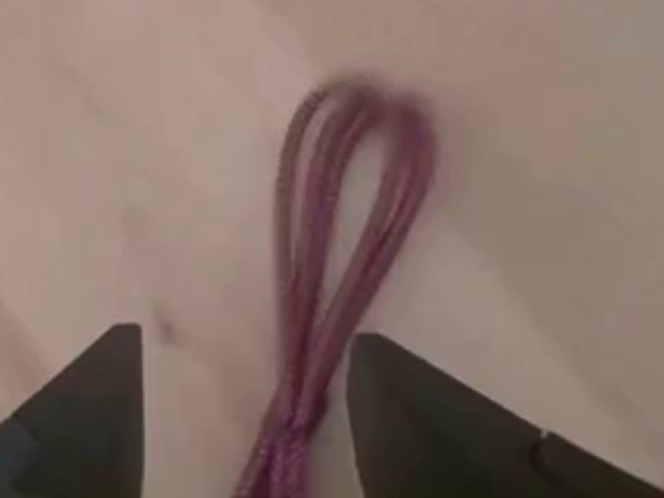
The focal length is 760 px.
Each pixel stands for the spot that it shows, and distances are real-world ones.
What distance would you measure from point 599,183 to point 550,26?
3.7 centimetres

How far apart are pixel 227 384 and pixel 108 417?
102 mm

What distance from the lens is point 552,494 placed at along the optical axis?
0.226 feet

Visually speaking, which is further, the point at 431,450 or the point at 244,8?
the point at 244,8

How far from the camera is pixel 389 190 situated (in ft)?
0.580

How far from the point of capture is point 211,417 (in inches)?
6.74

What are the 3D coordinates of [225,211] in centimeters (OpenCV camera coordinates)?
(-2.5, -0.9, 17.8)

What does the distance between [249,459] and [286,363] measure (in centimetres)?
2.3

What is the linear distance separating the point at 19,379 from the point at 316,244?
78 mm

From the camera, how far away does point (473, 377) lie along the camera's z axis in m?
0.171

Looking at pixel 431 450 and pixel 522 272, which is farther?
pixel 522 272

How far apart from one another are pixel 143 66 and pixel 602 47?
0.105 m

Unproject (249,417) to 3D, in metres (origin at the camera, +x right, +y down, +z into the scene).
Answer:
(-0.019, 0.038, 0.171)

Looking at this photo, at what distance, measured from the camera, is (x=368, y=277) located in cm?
17.4

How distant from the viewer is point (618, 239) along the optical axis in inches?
6.87

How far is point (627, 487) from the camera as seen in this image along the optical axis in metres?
0.074

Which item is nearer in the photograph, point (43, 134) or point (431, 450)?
point (431, 450)

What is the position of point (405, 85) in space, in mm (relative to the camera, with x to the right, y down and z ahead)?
(16, -38, 181)

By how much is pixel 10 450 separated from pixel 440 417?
0.044 metres

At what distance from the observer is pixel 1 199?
0.590ft

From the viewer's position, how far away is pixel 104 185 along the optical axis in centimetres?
17.9
